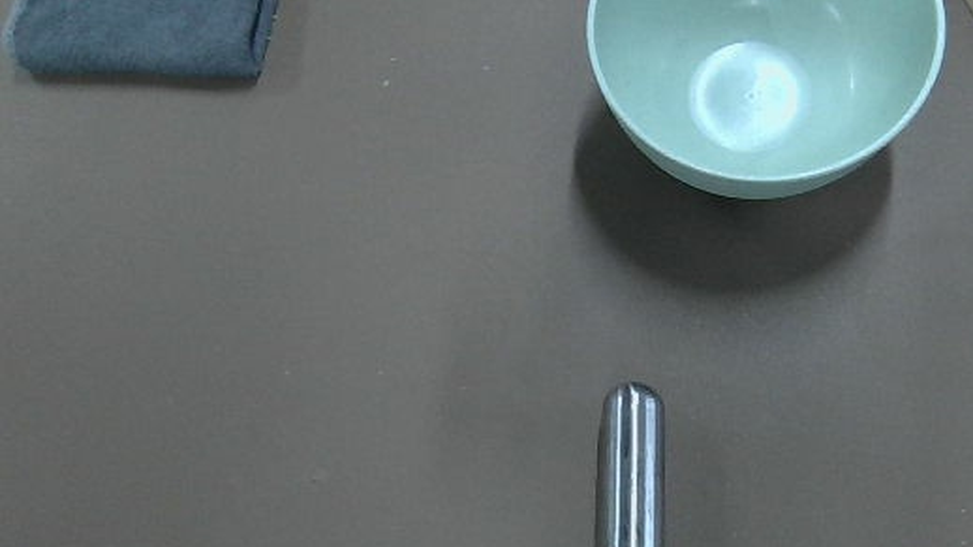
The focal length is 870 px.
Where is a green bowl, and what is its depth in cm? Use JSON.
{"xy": [765, 40], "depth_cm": 37.9}
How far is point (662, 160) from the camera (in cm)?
32.7
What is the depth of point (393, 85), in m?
0.40
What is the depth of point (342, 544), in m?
0.35
